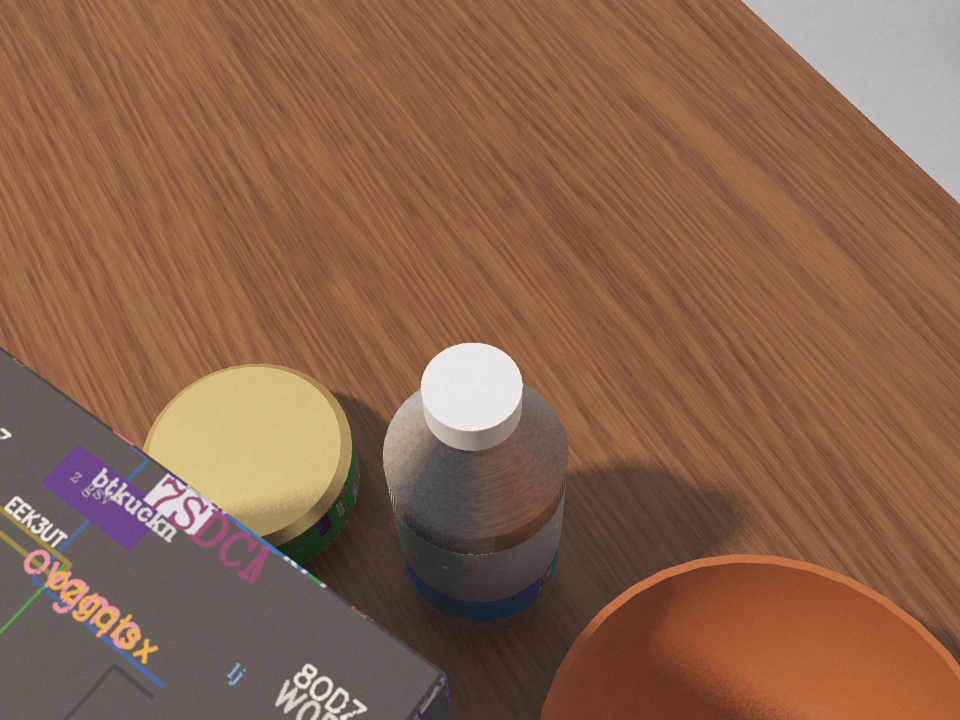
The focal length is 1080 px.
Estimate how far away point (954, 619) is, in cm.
42.5
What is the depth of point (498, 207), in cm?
53.7
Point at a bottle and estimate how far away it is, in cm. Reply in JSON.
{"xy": [477, 489], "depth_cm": 33.3}
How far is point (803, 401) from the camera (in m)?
0.48
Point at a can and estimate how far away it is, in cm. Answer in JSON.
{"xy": [264, 453], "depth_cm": 43.0}
